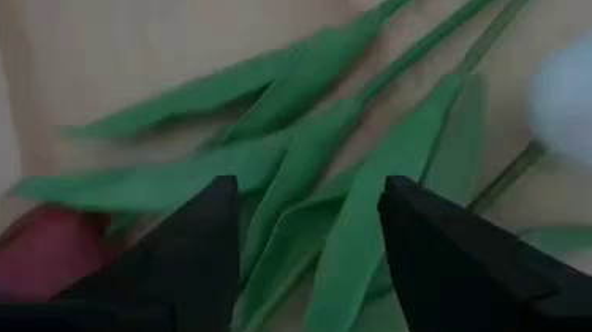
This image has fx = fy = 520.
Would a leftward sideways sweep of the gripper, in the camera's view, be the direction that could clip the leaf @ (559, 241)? No.
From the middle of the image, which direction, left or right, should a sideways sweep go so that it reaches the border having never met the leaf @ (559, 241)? Left.
